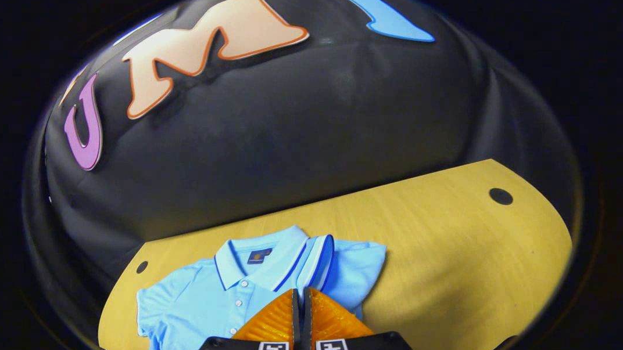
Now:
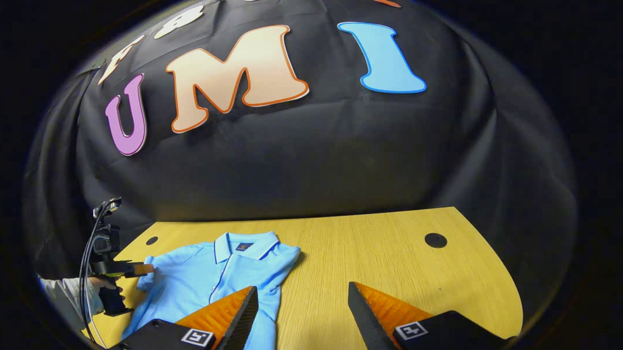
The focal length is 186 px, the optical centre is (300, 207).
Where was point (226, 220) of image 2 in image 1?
[226, 222]
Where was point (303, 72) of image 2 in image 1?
[295, 21]
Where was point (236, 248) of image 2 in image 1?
[248, 261]
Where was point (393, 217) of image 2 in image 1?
[441, 179]
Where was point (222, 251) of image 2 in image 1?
[228, 268]
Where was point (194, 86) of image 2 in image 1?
[154, 60]
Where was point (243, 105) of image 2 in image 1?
[219, 60]
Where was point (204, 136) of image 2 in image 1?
[171, 113]
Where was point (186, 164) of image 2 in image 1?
[156, 157]
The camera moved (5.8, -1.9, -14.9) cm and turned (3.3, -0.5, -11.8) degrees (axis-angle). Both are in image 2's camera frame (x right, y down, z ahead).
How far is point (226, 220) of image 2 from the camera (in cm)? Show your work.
Match in image 1: (226, 222)
Lens distortion: small
Without the rotation = (226, 222) rotated by (-3.3, 0.5, 11.8) degrees = (225, 217)
Parallax in y = 217 - 220 = -3 px, too small to triangulate
Depth ≈ 57.9 cm
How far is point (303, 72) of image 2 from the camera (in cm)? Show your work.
Match in image 1: (295, 21)
Lens distortion: too large to triangulate
Depth ≈ 30.6 cm
